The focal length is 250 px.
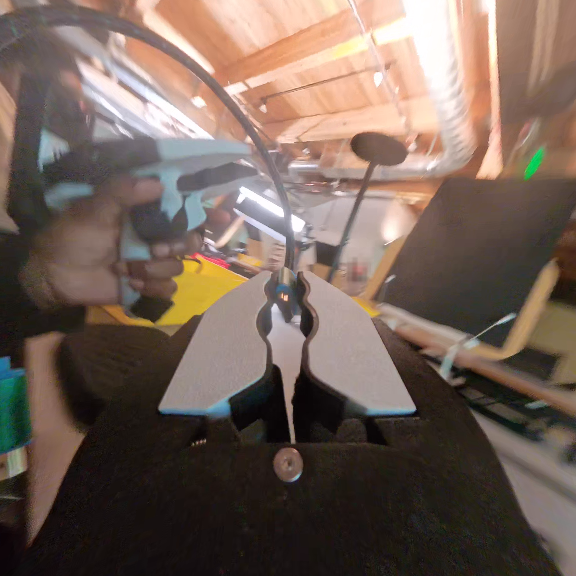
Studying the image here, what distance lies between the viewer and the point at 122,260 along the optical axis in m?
0.178

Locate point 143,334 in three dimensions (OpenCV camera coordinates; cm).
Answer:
(-19.0, 6.2, 33.0)

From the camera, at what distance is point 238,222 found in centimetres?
119.1

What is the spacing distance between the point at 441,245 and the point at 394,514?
717 mm

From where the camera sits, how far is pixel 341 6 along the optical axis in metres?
2.512

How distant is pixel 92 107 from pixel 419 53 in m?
2.233

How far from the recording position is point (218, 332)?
0.087m

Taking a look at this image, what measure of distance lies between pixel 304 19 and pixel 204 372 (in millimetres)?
3990

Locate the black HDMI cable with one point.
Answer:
(284, 293)

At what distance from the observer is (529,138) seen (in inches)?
105.88

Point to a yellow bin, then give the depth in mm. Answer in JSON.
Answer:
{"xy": [198, 292], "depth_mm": 451}

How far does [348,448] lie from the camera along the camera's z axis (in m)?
0.052

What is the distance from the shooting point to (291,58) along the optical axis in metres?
2.950

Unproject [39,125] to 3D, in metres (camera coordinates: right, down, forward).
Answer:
(-0.146, -0.095, 0.149)

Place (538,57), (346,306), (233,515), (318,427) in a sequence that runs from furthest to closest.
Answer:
(538,57) → (318,427) → (346,306) → (233,515)

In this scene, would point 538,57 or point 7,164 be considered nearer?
point 7,164

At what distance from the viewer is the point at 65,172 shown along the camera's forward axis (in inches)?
6.23

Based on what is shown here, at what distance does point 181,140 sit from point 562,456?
7.631 ft

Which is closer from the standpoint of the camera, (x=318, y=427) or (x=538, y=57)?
(x=318, y=427)
